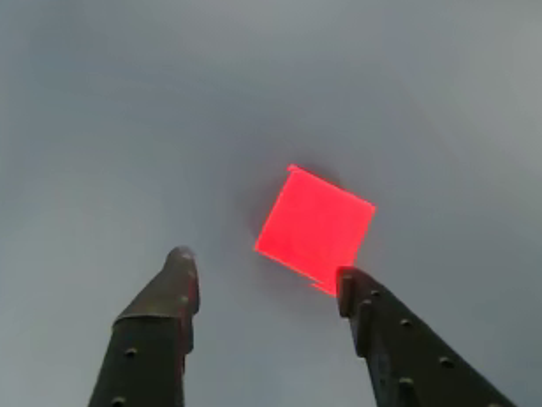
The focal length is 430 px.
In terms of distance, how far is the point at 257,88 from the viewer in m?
0.192

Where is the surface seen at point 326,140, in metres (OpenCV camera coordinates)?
(0.025, -0.029, 0.194)

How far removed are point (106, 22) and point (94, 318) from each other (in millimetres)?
128

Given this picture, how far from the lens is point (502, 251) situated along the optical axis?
200 millimetres

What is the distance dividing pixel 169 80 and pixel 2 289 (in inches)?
4.37

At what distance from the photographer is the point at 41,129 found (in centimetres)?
18.3

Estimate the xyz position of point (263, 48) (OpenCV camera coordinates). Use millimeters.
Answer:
(-4, -72, 192)

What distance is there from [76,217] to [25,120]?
0.157 feet

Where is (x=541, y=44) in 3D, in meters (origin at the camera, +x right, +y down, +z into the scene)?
(0.131, -0.077, 0.204)

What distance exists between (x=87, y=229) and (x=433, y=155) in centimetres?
15.6

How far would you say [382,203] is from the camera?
0.196 m

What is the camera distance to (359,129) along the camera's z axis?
0.196m

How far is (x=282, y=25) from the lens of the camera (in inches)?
7.61

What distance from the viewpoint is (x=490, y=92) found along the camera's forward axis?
0.661 feet

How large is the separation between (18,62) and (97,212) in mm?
76

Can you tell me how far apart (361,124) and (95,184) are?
121mm

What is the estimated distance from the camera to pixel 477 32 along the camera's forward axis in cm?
20.1

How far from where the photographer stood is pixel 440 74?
200 millimetres
